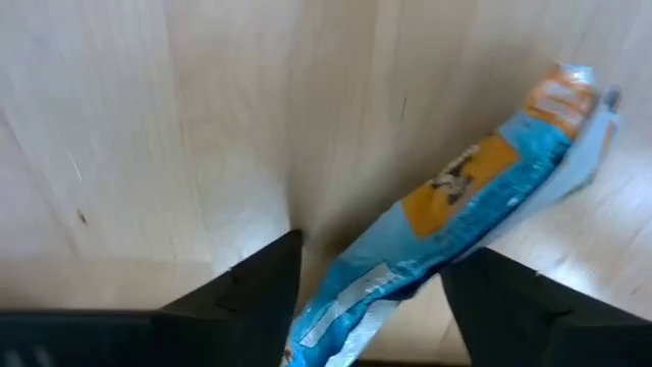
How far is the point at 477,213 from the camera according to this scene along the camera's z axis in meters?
0.073

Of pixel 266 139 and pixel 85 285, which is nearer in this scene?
pixel 266 139

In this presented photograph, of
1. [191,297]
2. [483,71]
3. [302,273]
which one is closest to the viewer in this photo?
[191,297]

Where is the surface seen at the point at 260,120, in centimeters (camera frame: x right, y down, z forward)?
(-1.9, -1.8, 8.9)

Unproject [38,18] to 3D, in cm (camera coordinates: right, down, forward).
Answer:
(-6.7, -3.9, 7.5)

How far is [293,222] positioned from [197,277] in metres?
0.046

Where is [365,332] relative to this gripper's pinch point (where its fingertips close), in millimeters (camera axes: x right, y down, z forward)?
(0, 22, -17)

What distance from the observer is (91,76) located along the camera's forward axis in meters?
0.082

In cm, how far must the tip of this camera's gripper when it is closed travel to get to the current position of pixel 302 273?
2.6

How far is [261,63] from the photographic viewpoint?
0.081m

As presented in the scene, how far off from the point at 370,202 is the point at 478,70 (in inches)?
1.86

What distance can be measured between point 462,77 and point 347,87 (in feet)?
0.096

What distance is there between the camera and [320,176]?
99 mm

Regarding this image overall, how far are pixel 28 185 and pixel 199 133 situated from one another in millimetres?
58

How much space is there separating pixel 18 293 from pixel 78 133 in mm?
81

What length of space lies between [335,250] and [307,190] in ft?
0.087

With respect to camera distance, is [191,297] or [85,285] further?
[85,285]

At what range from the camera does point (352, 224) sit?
0.109m

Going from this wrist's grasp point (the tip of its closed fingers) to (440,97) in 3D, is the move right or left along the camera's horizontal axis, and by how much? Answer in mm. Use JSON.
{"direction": "right", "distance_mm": 19}

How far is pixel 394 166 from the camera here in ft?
0.318

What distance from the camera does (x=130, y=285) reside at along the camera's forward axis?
0.124 m

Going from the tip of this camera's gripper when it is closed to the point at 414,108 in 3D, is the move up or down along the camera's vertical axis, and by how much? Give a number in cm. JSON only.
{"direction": "up", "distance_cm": 4.0}

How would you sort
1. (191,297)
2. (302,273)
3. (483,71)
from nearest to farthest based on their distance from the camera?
(191,297) < (483,71) < (302,273)

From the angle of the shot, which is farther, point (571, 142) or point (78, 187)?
point (78, 187)

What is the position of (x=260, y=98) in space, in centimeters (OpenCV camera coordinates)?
(-1.8, -2.3, 8.6)

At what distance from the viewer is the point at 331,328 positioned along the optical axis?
0.303 feet

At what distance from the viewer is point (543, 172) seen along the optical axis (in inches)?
2.68
